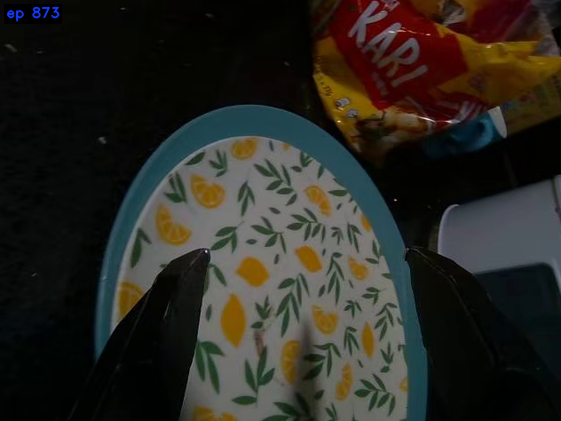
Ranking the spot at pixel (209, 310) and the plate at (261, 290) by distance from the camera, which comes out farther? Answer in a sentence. My answer is the plate at (261, 290).
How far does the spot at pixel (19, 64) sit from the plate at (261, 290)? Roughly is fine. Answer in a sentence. That's roughly 0.13m.
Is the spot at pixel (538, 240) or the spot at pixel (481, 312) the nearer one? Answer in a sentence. It's the spot at pixel (481, 312).
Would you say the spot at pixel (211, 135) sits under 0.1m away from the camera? no
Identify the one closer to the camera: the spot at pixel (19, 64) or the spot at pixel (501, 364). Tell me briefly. The spot at pixel (501, 364), by the look of it.
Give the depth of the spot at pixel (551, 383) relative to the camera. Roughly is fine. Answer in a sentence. It's about 0.06m away.
